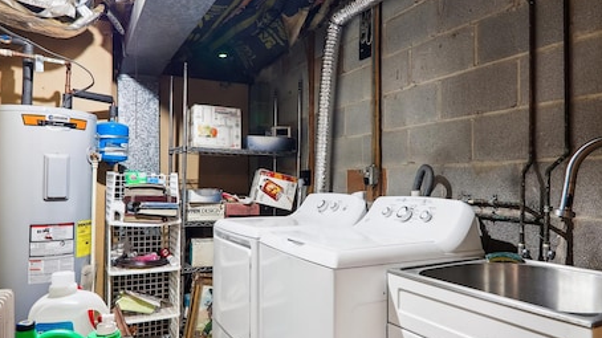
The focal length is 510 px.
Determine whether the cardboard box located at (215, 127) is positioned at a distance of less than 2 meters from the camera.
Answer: No
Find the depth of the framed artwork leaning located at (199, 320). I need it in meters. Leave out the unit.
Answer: 3.356
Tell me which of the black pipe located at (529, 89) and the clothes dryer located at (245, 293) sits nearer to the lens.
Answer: black pipe
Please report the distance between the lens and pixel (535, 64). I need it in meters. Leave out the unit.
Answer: 2.050
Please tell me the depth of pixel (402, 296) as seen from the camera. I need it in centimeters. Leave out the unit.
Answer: 184.0
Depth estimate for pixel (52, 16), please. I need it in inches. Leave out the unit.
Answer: 115.9
